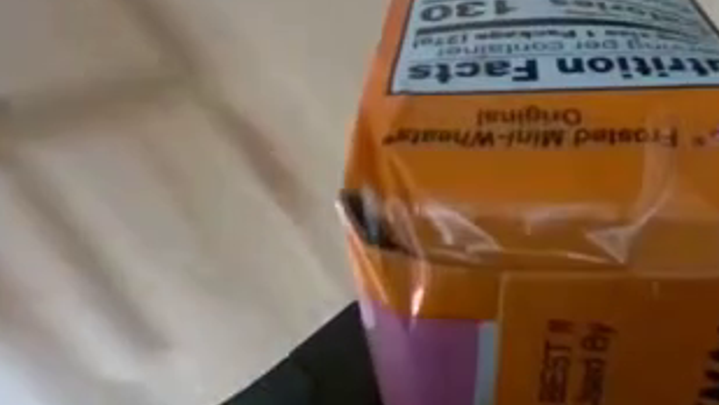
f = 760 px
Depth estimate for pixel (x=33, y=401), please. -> It's roughly 38.9cm from the lens.
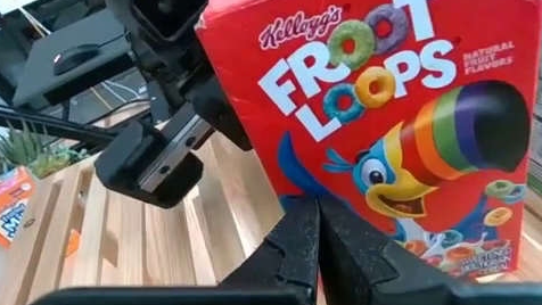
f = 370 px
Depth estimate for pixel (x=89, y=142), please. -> It's roughly 64.6cm from the lens.
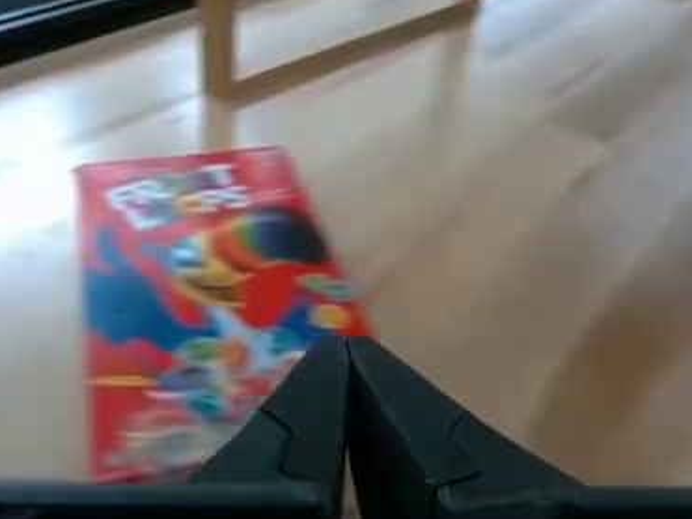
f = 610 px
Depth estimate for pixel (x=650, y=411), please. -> It's roughly 21.1cm from the lens.
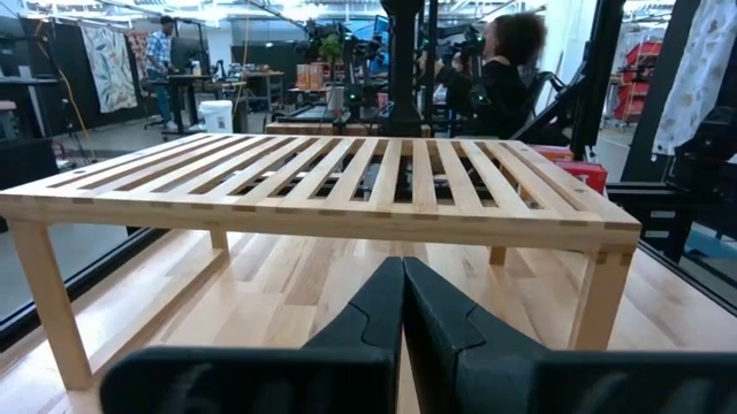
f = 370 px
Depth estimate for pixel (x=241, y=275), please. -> It's roughly 47.0cm from the lens.
